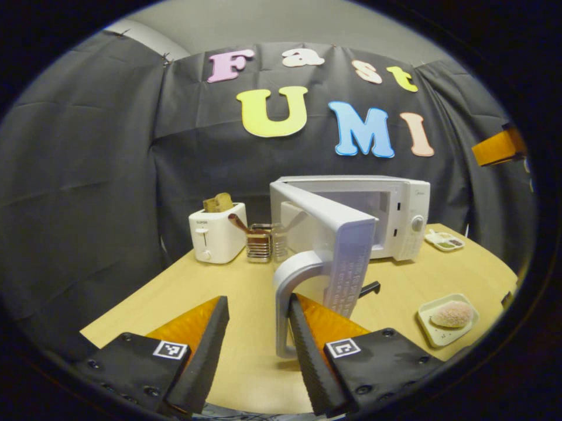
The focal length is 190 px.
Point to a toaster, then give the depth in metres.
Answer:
(216,234), 0.496 metres

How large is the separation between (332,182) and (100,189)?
85.0 centimetres

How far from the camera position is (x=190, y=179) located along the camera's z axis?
79.9 centimetres

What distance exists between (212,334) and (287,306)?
0.065 m

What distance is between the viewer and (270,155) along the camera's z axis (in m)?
0.801

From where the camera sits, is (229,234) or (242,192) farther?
(242,192)

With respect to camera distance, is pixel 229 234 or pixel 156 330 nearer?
pixel 156 330

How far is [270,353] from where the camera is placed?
0.709 ft

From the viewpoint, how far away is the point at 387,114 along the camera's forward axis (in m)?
0.808

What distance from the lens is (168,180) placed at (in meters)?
0.783

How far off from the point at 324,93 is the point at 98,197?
3.968ft

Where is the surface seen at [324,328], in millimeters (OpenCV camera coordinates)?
(29, 79, 90)

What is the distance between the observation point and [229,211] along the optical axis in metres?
0.550

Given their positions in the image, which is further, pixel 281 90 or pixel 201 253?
pixel 281 90

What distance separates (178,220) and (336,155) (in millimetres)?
852

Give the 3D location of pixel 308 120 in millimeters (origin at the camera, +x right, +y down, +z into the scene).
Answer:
(144, -488, 796)

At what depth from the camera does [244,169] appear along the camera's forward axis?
803 mm

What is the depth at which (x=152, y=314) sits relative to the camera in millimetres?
266

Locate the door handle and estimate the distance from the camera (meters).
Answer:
(284, 292), 0.125 meters
